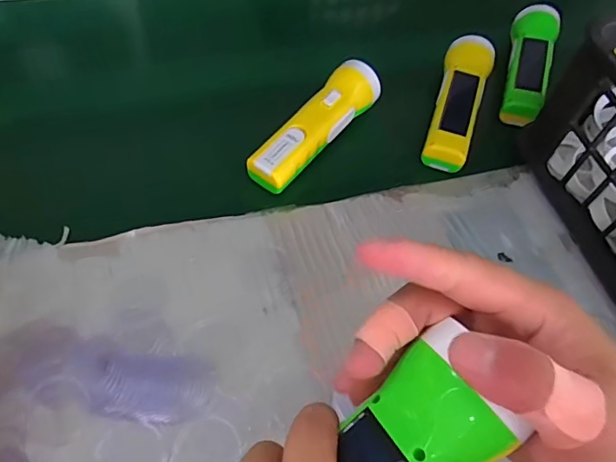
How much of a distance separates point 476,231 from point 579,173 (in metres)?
0.112

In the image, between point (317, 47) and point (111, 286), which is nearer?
point (111, 286)

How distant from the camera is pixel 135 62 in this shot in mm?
882

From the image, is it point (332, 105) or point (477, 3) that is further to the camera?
point (477, 3)

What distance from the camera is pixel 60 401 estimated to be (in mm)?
328

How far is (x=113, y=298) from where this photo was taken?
37.2 cm

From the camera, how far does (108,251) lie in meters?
0.399

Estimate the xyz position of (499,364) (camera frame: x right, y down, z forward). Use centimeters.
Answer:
(6.3, 4.4, 16.3)

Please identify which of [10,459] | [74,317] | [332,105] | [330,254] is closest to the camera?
[10,459]

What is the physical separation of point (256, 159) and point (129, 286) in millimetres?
160

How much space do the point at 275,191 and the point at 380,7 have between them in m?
0.474

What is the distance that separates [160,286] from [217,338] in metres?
0.063

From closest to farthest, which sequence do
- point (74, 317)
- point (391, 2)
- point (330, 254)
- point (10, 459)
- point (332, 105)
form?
point (10, 459) → point (74, 317) → point (330, 254) → point (332, 105) → point (391, 2)

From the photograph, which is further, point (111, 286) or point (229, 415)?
point (111, 286)

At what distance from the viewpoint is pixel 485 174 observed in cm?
49.8

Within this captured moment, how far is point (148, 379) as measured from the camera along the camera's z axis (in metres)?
0.345

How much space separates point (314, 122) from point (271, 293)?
17.7 centimetres

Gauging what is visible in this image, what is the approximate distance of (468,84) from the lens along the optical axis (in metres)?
0.525

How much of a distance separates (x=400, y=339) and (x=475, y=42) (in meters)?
0.455

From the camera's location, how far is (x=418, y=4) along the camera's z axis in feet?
2.597

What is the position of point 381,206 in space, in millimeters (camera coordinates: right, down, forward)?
(68, -23, 457)

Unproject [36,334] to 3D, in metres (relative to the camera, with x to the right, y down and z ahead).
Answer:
(-0.199, 0.076, 0.347)

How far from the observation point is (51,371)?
337 mm
